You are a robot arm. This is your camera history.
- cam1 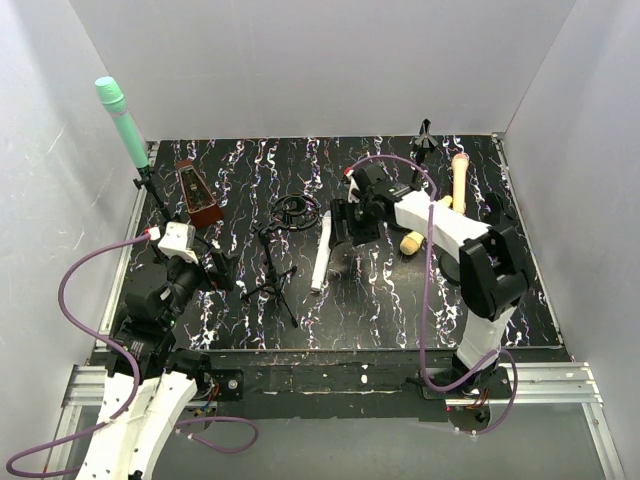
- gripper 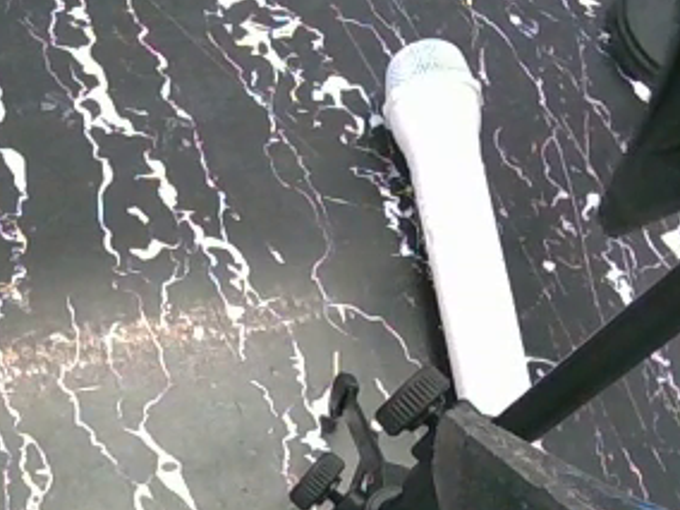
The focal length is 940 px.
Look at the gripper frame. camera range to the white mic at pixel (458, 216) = 464mm
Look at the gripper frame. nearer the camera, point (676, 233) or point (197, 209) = point (197, 209)
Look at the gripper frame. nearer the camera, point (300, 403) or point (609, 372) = point (609, 372)
